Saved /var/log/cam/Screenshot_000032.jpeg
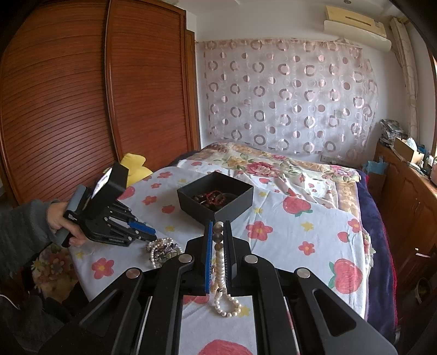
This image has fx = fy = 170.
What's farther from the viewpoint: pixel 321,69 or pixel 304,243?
Pixel 321,69
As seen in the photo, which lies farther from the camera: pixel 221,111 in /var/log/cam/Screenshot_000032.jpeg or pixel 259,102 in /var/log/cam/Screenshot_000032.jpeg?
Pixel 221,111 in /var/log/cam/Screenshot_000032.jpeg
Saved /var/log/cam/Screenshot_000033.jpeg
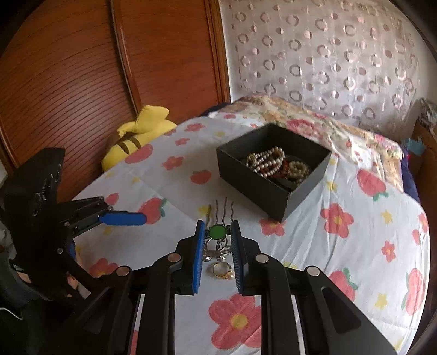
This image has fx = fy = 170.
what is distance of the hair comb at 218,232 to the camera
About 0.13 m
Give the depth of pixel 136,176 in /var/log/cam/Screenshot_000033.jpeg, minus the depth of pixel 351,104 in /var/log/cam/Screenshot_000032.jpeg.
-1.00 m
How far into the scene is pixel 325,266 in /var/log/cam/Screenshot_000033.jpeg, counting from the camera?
About 0.15 m
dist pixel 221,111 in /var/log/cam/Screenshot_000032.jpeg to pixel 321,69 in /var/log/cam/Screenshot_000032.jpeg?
About 1.46 m
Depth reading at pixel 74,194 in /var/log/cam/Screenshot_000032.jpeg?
About 0.21 m
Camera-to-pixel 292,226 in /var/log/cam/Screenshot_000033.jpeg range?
About 0.20 m
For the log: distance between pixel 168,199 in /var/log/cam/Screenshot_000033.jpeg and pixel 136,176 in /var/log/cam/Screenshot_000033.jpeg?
About 0.11 m
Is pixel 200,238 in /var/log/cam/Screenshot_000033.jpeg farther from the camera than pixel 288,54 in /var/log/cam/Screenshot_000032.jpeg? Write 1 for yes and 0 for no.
0
